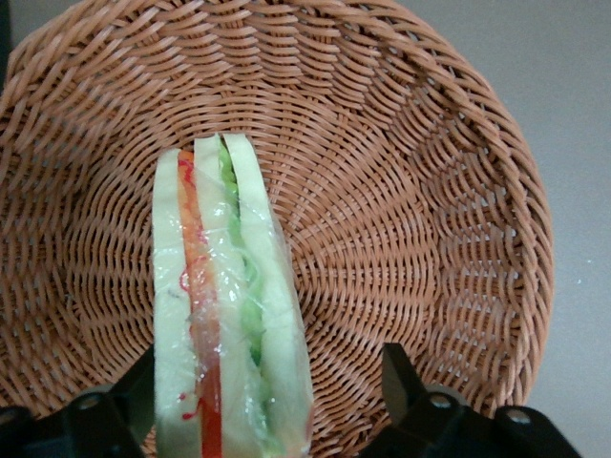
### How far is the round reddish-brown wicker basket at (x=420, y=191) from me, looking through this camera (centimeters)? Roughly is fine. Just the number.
21

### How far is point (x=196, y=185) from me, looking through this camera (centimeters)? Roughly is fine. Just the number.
16

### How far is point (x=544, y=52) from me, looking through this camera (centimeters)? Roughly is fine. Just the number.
22

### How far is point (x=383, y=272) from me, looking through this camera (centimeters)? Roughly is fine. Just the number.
21

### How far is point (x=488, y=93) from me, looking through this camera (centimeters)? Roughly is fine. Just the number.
16

